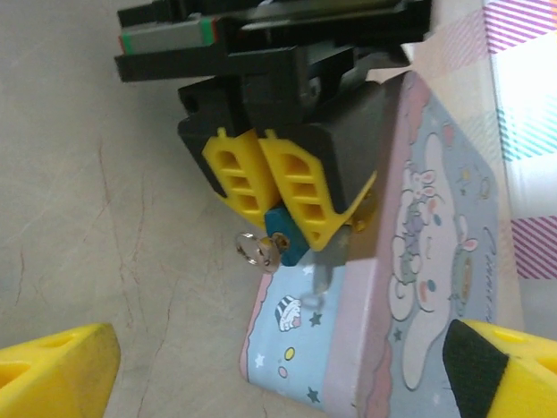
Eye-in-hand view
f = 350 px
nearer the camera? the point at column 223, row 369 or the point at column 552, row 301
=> The point at column 223, row 369
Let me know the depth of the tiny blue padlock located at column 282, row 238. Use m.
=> About 0.14 m
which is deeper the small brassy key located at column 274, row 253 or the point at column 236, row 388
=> The point at column 236, row 388
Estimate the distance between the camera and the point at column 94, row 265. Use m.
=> About 0.14 m
